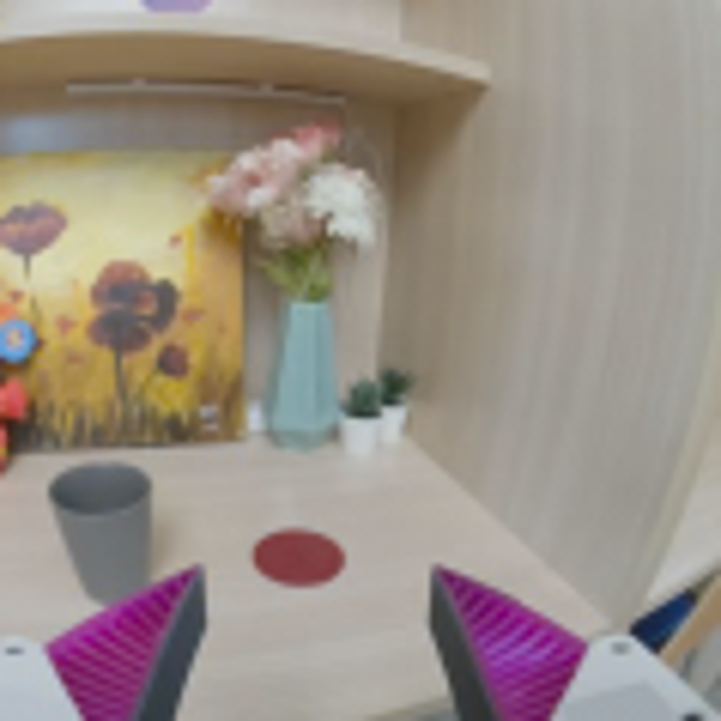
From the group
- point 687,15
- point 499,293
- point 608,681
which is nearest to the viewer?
point 608,681

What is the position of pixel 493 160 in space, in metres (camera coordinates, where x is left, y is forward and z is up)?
(-0.157, 0.570, 0.230)

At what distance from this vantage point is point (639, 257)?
0.392m

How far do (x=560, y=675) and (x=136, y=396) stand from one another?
65.4cm

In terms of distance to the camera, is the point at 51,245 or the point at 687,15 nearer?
the point at 687,15

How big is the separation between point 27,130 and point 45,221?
0.154 m

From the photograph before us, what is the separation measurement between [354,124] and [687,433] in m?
0.640

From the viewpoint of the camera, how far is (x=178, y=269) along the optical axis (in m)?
0.663

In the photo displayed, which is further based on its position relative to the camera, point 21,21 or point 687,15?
point 21,21

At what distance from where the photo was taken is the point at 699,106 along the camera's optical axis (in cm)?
30.4

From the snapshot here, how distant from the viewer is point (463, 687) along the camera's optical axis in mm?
107

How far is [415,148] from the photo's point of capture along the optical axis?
740mm

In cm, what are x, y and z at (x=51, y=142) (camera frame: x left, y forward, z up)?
(42.5, 60.4, 31.1)

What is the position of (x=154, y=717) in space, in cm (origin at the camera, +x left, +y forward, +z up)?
(4.0, 8.4, -7.4)

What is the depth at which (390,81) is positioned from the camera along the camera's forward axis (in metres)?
0.613

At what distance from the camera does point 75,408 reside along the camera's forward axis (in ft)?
2.035

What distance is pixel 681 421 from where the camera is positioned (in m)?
0.358

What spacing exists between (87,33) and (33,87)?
275 millimetres

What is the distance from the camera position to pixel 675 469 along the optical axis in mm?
361

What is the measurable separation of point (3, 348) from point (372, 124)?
24.51 inches

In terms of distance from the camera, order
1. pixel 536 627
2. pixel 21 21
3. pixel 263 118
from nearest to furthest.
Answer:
pixel 536 627
pixel 21 21
pixel 263 118

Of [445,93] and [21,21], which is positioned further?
[445,93]

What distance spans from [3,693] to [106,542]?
321mm
